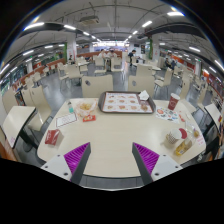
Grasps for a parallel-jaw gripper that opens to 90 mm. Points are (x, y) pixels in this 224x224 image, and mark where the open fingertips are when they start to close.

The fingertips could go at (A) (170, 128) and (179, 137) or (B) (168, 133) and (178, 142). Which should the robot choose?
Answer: B

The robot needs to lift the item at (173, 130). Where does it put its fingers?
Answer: [[168, 132], [178, 142]]

